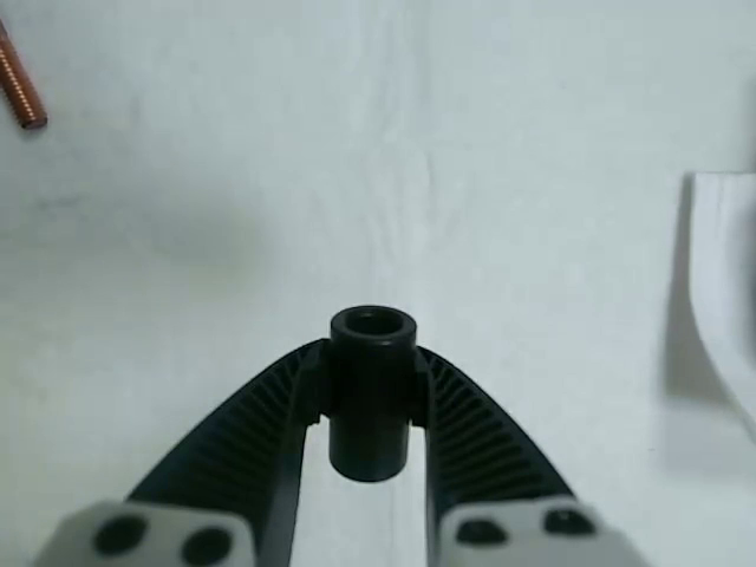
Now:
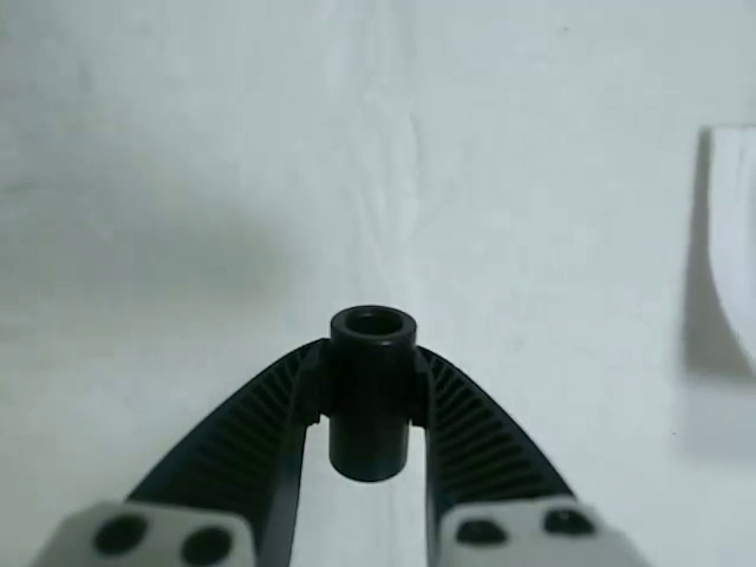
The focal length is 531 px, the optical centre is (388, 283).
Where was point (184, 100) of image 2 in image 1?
[222, 131]
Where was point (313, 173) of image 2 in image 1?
[334, 200]
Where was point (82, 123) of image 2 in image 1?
[128, 147]
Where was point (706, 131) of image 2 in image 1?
[690, 177]
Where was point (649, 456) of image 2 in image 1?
[629, 471]
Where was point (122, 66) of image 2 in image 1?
[167, 98]
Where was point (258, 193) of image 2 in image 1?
[283, 216]
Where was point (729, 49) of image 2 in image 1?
[713, 104]
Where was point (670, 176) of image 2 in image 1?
[656, 217]
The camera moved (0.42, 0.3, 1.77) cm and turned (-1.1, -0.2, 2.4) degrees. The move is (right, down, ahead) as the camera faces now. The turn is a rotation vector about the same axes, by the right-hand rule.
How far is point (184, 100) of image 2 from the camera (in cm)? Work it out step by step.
In image 1: (222, 131)
Lens distortion: small
Corrected for the turn = (222, 131) rotated by (1.1, 0.2, -2.4) degrees = (217, 127)
Shift in x = 217 - 184 = 33 px
Pixels from centre = 217 - 388 = -171 px
Depth = (focal length * move right - pixels from centre * move ahead) / shift = (531 * 0.42 - (-171) * 1.77) / 33 = (223.02 - (-302.67)) / 33 = 525.69 / 33 = 15.9 cm
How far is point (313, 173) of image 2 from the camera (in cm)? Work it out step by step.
In image 1: (334, 200)
Lens distortion: small
Corrected for the turn = (334, 200) rotated by (1.1, 0.2, -2.4) degrees = (332, 192)
Shift in x = 332 - 313 = 19 px
Pixels from centre = 332 - 388 = -56 px
Depth = (focal length * move right - pixels from centre * move ahead) / shift = (531 * 0.42 - (-56) * 1.77) / 19 = (223.02 - (-99.12)) / 19 = 322.14 / 19 = 17.0 cm
